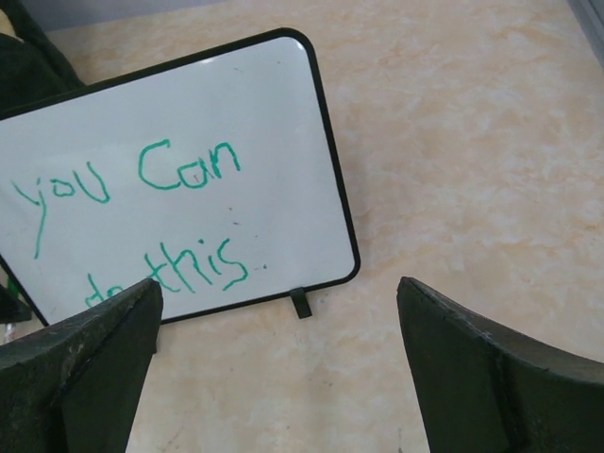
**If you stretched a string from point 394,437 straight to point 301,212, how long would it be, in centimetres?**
19.9

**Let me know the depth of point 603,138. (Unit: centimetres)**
43.3

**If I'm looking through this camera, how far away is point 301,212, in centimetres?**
33.0

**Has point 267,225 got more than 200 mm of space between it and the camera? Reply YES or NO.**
YES

